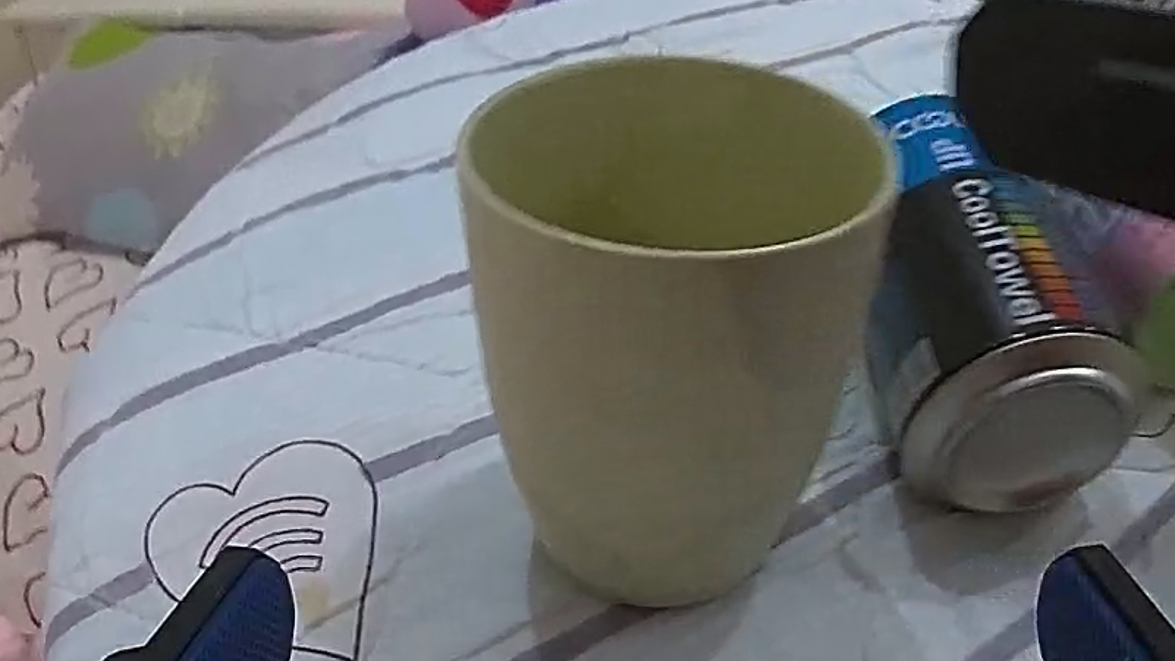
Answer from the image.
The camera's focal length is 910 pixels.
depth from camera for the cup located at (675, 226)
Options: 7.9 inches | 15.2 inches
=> 7.9 inches
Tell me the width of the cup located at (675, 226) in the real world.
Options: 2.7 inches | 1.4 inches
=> 2.7 inches
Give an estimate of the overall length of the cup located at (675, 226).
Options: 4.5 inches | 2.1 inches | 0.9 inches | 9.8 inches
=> 4.5 inches
